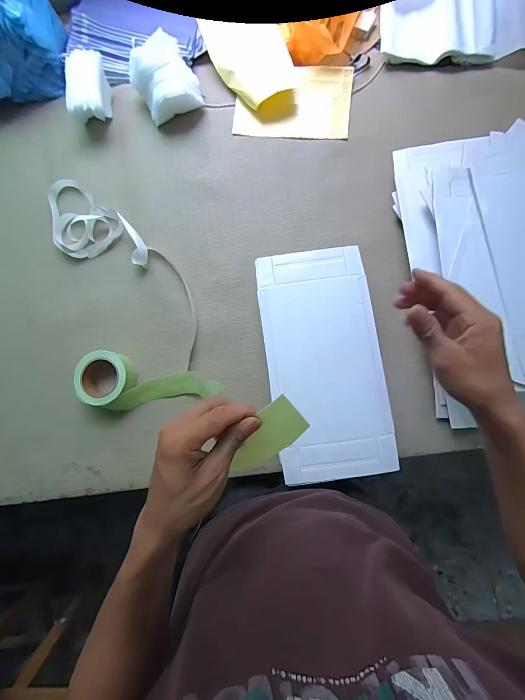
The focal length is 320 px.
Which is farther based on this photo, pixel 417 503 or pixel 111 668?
pixel 417 503

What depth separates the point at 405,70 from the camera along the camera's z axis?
744mm

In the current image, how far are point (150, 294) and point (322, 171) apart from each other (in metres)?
0.485

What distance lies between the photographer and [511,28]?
69.3 centimetres

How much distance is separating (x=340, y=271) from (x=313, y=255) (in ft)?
0.193

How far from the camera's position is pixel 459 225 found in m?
0.567

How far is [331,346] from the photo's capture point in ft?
1.900

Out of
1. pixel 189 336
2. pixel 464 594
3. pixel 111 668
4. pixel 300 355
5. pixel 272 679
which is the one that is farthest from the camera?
pixel 464 594

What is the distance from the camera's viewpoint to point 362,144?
2.379ft

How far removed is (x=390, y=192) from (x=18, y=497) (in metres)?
1.027

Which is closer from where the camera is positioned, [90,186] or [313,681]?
[313,681]

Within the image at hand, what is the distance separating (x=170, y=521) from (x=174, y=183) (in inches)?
28.55

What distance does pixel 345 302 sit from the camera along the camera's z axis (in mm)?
586

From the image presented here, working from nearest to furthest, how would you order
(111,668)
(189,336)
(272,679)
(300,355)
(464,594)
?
(272,679) < (111,668) < (300,355) < (189,336) < (464,594)

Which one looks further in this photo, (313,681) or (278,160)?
(278,160)

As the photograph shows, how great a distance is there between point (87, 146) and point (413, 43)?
79.8 cm

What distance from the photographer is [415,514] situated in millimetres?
1221

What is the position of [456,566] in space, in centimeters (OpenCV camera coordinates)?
(70.4, 78.5, 114.4)

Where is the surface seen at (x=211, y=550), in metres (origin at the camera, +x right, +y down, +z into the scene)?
(-0.070, 0.272, 0.429)

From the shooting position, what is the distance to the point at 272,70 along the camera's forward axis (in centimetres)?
72.0

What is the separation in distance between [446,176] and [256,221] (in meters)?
0.385

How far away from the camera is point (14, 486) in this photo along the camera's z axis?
664mm

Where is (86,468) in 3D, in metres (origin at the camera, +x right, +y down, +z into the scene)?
(-0.378, 0.253, 0.676)
